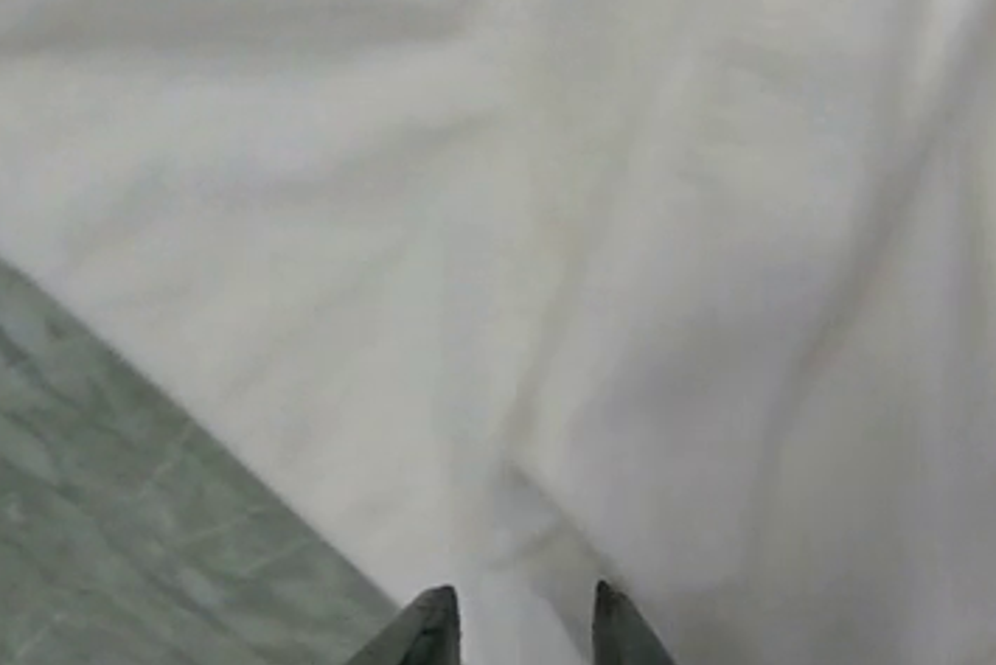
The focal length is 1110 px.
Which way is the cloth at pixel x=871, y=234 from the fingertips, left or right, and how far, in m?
0.050 meters right.
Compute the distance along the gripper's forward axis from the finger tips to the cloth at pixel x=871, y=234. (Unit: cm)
5.0 centimeters.
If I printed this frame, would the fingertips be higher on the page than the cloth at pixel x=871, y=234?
No.
